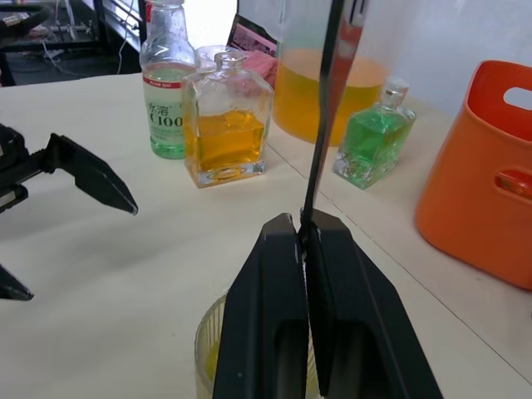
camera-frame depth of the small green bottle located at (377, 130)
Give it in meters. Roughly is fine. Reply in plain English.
Estimated at 0.39 metres.
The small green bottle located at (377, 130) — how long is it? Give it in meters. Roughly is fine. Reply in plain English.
Best guess, 0.14 metres.
